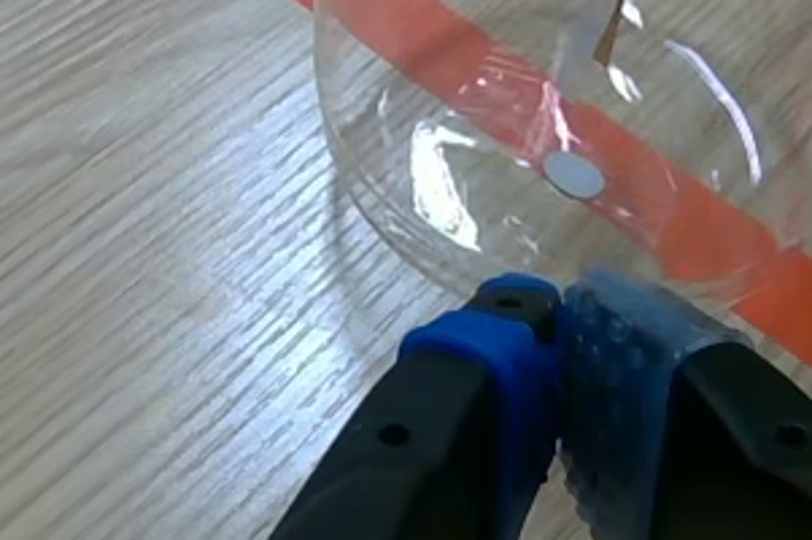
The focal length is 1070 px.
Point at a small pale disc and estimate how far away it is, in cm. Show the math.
Pixel: (575, 176)
Endpoints: (550, 151), (596, 197)
Apparent span = sqrt((596 - 550)**2 + (197 - 151)**2) = 65 px
Physical span ~ 1.4 cm
Depth = focal length * physical span / apparent span = 1070 * 1.4 / 65 = 23.0 cm
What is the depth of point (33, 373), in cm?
16.9
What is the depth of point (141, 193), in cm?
18.9
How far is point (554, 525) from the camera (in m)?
0.163
